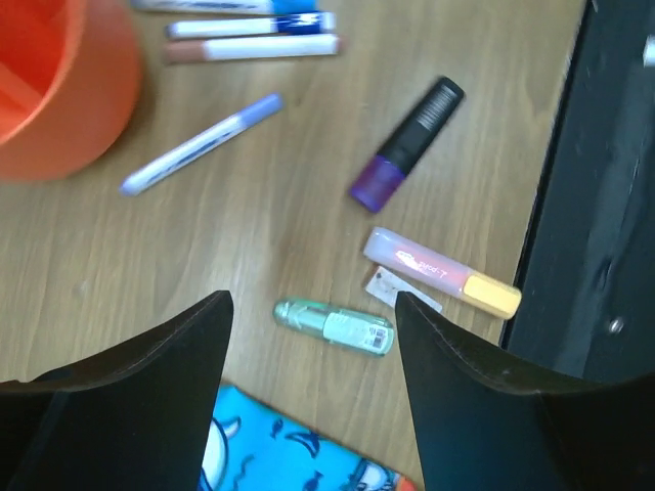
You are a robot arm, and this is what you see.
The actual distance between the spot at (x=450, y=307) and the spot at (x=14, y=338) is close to 31.0 cm.
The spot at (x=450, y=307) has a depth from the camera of 29.4 cm.
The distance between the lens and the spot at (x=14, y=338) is 27.7 cm.
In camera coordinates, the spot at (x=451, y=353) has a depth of 8.8 cm.
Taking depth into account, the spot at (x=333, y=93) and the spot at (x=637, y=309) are 28.0 cm apart.
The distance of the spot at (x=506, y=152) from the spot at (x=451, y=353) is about 24.6 cm.
